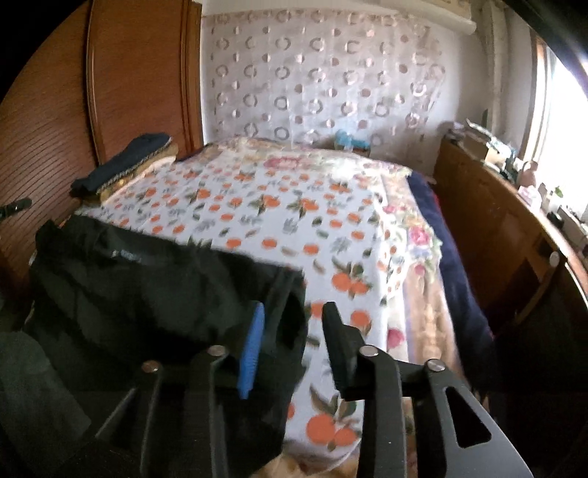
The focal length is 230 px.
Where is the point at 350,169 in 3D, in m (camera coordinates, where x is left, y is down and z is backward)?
(-0.315, -0.452, -1.178)

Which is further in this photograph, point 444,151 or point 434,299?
point 444,151

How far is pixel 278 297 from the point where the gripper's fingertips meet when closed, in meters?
0.070

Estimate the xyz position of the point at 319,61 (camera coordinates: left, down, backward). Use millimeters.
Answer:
(-231, -1647, -1467)

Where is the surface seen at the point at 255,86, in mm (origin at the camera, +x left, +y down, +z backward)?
(354, -1543, -1722)

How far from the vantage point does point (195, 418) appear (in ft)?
0.150

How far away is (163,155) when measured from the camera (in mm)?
531

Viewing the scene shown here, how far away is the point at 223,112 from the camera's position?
1.937m

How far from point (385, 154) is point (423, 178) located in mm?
798

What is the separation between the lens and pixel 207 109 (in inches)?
76.18

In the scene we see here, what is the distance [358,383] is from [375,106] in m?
2.161

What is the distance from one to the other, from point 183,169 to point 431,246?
2.640ft

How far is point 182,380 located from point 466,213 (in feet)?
5.735

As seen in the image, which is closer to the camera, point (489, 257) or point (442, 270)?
point (442, 270)

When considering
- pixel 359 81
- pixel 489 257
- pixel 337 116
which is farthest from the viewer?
pixel 337 116

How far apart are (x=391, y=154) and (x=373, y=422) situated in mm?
2211

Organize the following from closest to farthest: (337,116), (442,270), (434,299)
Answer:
(434,299)
(442,270)
(337,116)

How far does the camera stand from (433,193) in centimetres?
107.9

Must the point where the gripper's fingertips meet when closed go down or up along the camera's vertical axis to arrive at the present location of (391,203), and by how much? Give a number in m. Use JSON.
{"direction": "up", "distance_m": 0.247}

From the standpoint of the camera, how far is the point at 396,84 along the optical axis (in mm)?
1420

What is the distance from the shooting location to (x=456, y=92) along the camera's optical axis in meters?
1.267

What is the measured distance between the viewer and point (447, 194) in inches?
60.14

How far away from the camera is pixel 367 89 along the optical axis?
1544 mm

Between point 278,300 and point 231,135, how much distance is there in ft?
7.710

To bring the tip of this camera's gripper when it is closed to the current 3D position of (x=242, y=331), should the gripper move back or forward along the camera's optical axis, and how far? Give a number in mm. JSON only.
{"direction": "back", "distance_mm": 41}

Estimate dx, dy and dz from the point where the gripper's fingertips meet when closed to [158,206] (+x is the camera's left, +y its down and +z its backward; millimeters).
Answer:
(234, -115, -215)

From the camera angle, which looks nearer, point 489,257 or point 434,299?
point 434,299
